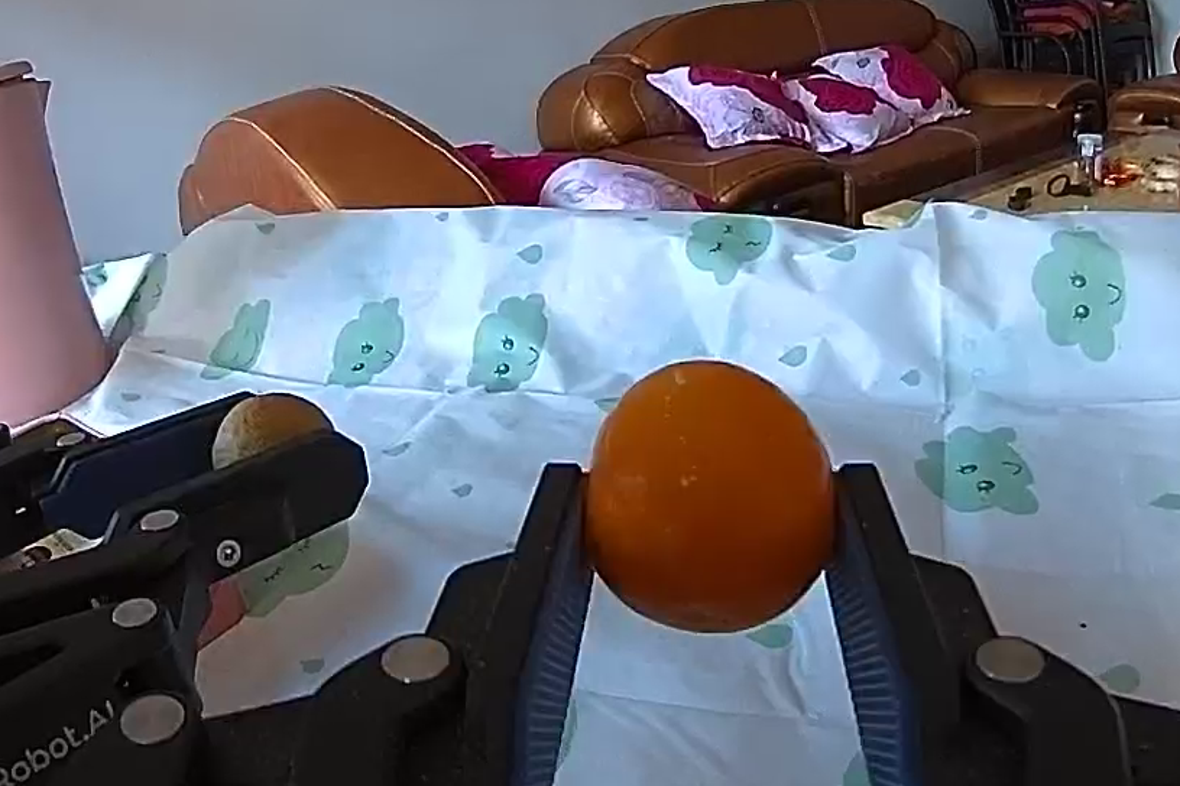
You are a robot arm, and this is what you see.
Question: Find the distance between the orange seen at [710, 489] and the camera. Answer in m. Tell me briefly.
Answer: It's roughly 0.106m from the lens.

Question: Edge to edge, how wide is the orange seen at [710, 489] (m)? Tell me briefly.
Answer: Looks like 0.032m.

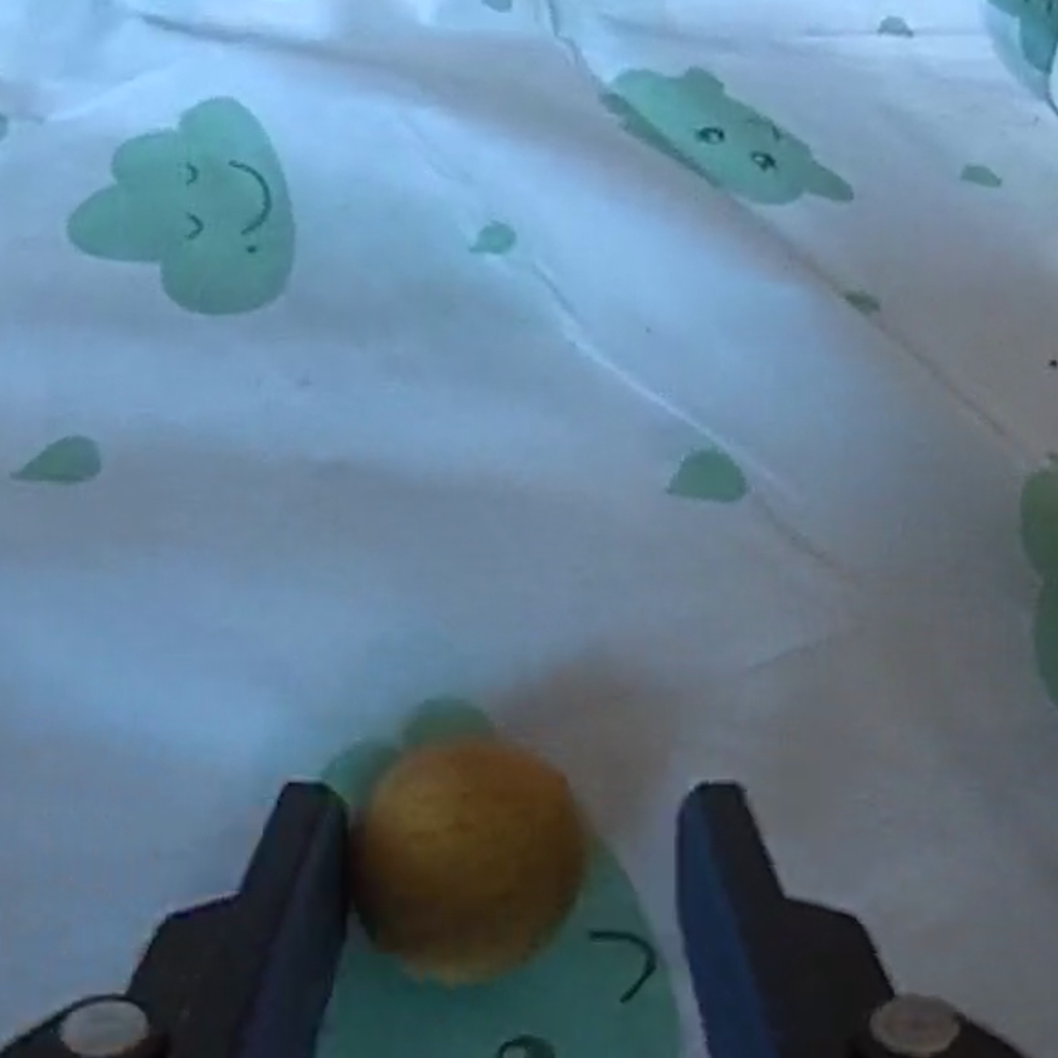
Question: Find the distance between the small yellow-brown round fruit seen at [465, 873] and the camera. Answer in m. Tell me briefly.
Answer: It's roughly 0.109m from the lens.

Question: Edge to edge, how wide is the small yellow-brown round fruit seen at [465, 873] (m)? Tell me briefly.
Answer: Looks like 0.024m.

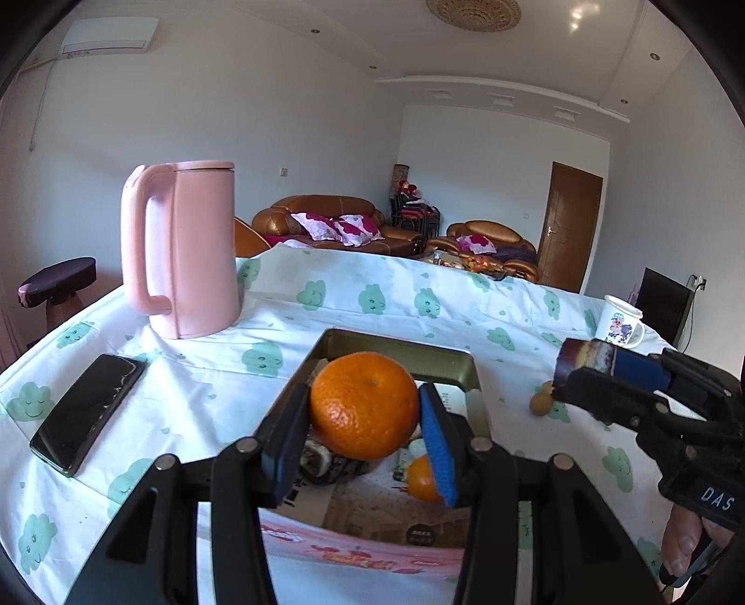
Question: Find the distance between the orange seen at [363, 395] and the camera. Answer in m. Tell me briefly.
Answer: It's roughly 0.102m from the lens.

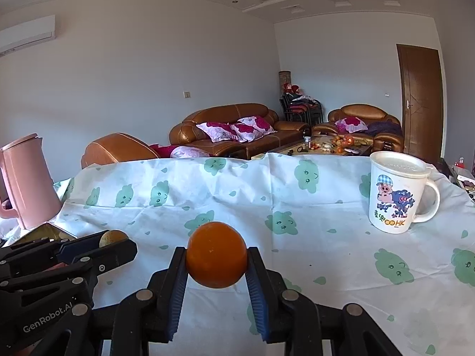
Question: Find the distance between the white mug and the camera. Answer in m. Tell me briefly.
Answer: It's roughly 0.198m from the lens.

